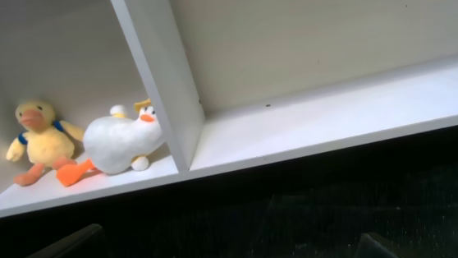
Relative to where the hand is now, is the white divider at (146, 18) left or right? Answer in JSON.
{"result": "left"}

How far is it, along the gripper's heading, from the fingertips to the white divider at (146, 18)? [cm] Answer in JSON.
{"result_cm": 25.0}

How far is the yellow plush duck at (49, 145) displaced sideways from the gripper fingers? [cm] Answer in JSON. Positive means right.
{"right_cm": -29.3}

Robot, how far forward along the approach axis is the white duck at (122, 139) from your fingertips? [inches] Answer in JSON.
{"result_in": 8.9}

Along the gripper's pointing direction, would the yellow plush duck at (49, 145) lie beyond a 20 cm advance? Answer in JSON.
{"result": true}

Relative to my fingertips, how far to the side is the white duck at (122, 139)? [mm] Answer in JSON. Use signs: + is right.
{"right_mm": -145}

